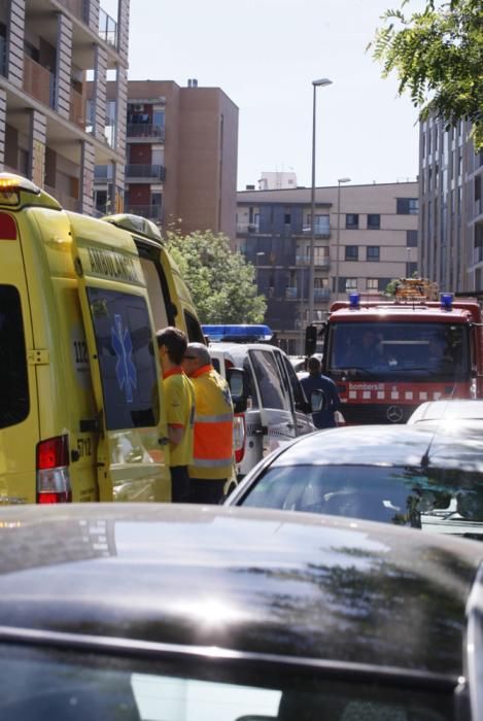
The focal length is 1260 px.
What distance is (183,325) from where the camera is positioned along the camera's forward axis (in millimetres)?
10484

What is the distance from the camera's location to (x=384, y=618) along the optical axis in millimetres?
2064

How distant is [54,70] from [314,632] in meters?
33.8

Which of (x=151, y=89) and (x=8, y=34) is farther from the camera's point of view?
(x=151, y=89)

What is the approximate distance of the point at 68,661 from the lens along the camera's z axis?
194 centimetres

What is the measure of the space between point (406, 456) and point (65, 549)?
3.22 meters

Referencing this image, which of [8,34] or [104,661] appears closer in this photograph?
[104,661]

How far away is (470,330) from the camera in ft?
56.1

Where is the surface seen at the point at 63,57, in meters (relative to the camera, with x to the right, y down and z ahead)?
(-4.69, -7.99, 33.19)

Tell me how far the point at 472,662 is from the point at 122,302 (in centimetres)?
536

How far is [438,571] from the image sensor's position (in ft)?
7.84

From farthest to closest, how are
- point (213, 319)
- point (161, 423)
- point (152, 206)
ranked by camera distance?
point (152, 206) → point (213, 319) → point (161, 423)

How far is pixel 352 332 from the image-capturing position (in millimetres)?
16984

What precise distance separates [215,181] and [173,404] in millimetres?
66006

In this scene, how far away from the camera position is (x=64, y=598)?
2080 millimetres

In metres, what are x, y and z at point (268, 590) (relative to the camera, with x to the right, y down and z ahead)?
(0.05, 0.39, 2.15)

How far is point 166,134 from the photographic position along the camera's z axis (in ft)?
243

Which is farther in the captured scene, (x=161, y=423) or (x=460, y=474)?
(x=161, y=423)

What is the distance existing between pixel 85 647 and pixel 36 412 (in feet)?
14.1

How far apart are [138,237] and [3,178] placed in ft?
8.39

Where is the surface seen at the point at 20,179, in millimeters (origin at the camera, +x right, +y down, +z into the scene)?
(-1121, -915, 6379)

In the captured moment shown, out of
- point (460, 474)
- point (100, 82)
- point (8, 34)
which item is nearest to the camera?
point (460, 474)

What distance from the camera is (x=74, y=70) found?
37000mm
